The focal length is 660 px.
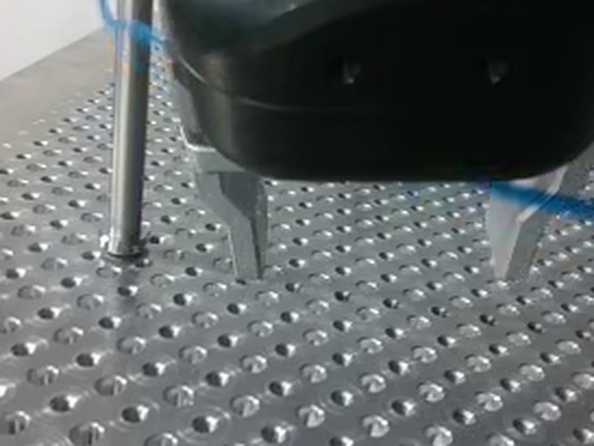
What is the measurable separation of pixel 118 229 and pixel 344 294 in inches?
3.66

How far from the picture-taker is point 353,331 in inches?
9.59

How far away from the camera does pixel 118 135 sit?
0.247m

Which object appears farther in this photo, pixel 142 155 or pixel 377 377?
pixel 142 155

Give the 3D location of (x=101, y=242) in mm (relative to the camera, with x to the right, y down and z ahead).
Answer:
(-78, 8, 270)

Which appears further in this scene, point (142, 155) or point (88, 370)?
point (142, 155)

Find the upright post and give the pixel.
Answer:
(129, 114)

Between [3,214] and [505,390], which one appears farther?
[3,214]

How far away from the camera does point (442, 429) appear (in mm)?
205

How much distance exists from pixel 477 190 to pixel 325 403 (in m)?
0.220

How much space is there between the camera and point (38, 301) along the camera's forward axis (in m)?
0.233

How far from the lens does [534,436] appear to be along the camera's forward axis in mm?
207

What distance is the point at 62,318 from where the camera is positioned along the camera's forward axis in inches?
8.91

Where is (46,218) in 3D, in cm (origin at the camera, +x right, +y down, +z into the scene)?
(-10.4, -0.2, 28.3)

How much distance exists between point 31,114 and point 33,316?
198mm

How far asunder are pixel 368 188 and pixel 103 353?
19.4cm

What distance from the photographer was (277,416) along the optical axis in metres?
0.200

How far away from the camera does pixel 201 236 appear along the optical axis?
291 mm
